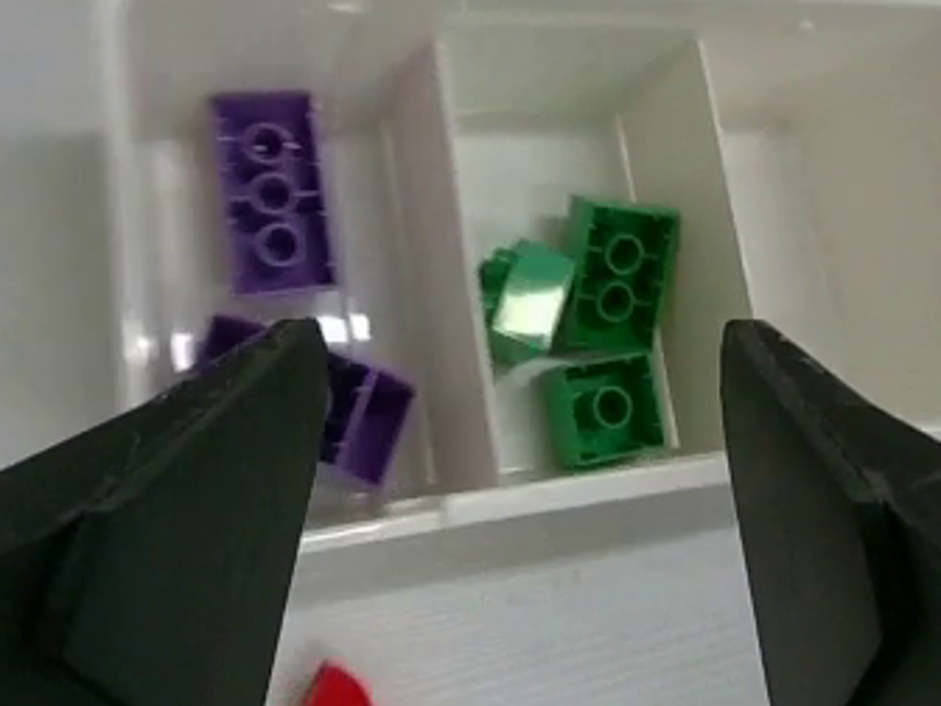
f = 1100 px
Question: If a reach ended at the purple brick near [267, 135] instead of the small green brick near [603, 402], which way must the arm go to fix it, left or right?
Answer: Right

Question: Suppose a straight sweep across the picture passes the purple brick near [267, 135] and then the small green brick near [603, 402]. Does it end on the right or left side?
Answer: Right

